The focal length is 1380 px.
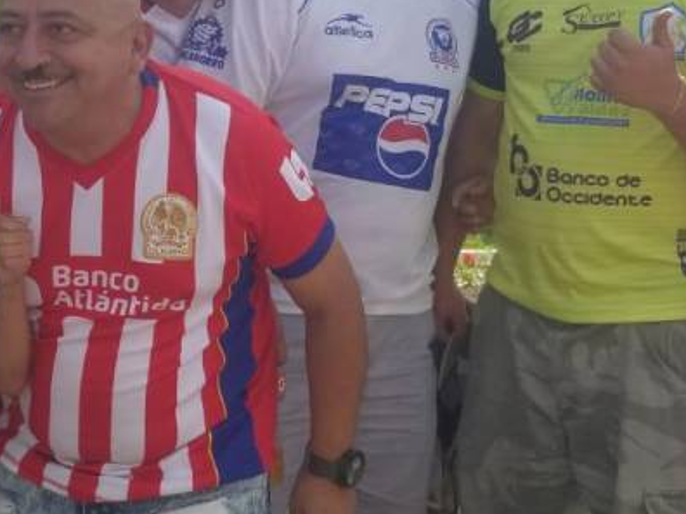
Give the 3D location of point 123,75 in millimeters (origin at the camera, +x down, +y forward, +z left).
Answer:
(-316, 2359, 381)

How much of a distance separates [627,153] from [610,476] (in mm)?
692

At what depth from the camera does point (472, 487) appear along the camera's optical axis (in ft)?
10.6

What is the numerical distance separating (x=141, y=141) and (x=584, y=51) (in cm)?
105

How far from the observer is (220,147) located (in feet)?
8.08

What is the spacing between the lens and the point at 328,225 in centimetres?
257

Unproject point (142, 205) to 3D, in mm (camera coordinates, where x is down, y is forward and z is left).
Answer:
(-91, 2396, 351)

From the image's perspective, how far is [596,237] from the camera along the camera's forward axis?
2998 mm

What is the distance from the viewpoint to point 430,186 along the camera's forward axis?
10.6 ft

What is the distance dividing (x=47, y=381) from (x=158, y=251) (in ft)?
1.04

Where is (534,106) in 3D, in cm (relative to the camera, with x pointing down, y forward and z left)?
(-33, 303, -41)

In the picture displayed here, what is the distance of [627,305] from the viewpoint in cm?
299

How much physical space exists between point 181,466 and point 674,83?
46.2 inches

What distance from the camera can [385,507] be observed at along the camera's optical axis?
11.0ft

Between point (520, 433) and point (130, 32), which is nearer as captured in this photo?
point (130, 32)

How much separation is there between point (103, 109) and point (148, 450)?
0.62m

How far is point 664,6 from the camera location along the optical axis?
294cm

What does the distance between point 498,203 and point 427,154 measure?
19 cm

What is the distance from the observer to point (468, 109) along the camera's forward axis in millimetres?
3244

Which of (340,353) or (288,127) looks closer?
(340,353)

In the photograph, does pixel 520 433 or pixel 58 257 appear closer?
pixel 58 257
